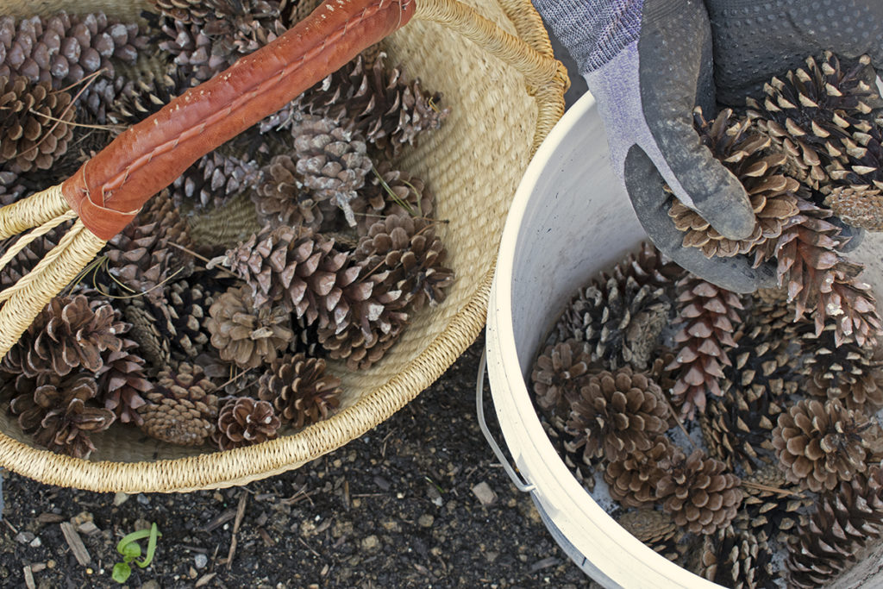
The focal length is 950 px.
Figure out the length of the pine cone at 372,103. 102 mm.
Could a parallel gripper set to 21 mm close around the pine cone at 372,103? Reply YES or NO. NO.
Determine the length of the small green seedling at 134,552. 39 mm.
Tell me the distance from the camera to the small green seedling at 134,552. 531 mm.
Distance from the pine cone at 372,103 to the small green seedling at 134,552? 284 mm.
